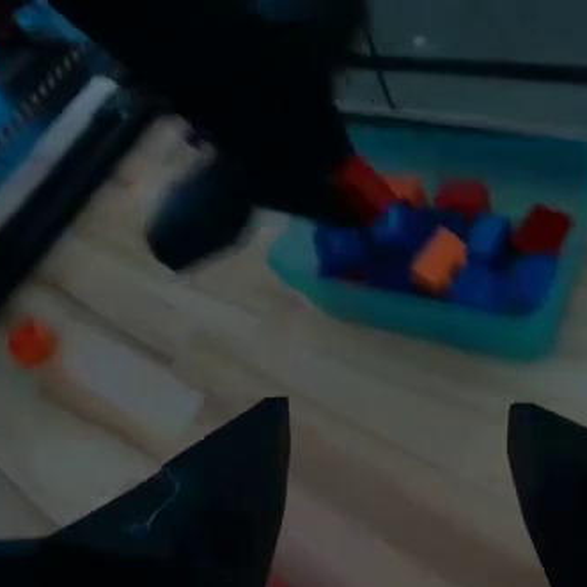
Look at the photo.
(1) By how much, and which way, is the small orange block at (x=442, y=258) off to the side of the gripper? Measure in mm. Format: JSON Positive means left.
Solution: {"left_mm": -44}
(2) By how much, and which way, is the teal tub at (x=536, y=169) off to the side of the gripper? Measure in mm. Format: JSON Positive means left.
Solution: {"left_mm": -106}
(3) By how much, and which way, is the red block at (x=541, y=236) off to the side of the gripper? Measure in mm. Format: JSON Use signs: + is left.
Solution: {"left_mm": -107}
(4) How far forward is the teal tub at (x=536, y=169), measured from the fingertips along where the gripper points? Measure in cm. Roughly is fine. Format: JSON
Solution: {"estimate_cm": 28}
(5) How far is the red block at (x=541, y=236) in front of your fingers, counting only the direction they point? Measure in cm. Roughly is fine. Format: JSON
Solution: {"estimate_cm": 26}
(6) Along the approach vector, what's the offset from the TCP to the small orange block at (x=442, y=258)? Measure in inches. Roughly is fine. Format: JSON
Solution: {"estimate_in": 10}
